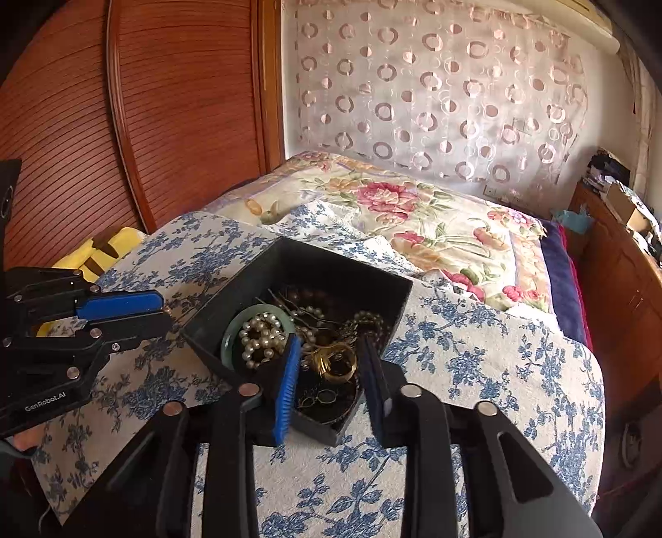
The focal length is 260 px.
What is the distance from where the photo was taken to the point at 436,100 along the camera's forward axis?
1.355 m

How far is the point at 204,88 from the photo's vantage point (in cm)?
71.0

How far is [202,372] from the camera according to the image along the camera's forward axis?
19.3cm

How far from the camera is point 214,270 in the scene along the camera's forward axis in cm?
28.5

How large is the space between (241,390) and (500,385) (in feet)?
0.712

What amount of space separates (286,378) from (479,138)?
199.8cm

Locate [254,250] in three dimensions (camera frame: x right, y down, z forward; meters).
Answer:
(-0.095, -0.036, 0.312)

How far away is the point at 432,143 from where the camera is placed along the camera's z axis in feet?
5.220

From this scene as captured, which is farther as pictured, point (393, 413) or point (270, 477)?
point (270, 477)

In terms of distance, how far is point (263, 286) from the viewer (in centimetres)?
23.0

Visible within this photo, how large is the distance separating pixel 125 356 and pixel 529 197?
88.71 inches

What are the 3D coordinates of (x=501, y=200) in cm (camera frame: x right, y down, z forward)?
(131.6, -60.1, 156.2)

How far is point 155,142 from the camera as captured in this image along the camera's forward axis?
0.643m

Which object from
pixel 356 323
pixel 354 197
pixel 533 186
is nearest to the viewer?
pixel 356 323

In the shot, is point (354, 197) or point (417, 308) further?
point (354, 197)

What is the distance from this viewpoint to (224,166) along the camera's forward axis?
1.007 meters

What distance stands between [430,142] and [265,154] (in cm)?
120.6
